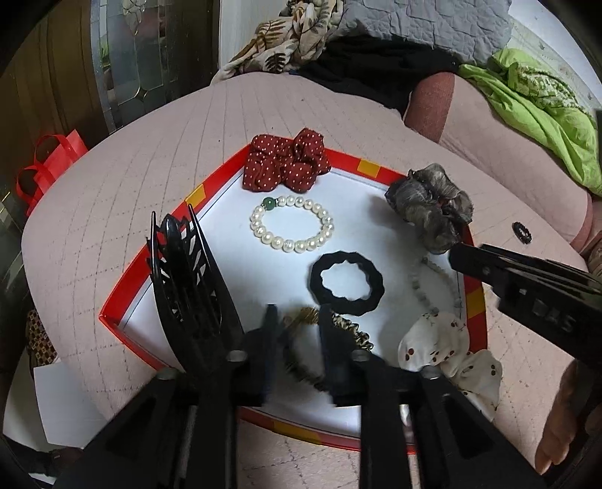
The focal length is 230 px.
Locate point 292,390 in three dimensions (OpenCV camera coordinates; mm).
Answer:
(-4, 83, 120)

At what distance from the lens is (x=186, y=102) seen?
0.413 metres

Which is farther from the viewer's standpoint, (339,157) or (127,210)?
(339,157)

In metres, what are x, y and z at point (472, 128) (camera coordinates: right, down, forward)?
(0.440, -0.314, 0.403)

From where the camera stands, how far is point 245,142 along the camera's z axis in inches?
11.73

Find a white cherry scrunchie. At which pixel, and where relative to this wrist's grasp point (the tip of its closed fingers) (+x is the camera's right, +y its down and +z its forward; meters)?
[451, 350], offset (0.099, 0.029, -0.015)

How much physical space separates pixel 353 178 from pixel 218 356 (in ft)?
0.779

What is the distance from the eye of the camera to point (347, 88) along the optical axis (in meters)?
0.493

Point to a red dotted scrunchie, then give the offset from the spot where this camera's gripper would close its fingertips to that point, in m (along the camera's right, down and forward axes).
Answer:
[285, 160], offset (-0.013, -0.126, 0.088)

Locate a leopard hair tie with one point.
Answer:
[346,327]

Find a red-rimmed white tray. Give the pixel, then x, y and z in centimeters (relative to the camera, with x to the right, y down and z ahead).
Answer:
(376, 171), at (9.1, -9.4, 25.0)

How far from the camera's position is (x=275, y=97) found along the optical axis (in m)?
0.437

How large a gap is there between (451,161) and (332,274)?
1.420ft

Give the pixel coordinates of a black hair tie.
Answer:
(346, 282)

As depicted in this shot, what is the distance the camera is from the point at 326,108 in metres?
0.420

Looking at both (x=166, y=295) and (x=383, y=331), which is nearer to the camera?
(x=166, y=295)

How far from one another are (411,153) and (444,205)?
223mm

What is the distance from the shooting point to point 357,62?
46.0cm

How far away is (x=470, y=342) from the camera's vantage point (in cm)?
14.2

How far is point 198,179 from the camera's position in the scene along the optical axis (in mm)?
235

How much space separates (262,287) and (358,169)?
182 mm

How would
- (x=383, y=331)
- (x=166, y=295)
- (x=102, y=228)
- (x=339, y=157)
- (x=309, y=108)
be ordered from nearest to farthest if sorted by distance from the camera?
1. (x=166, y=295)
2. (x=383, y=331)
3. (x=102, y=228)
4. (x=339, y=157)
5. (x=309, y=108)

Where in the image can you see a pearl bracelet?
(291, 225)
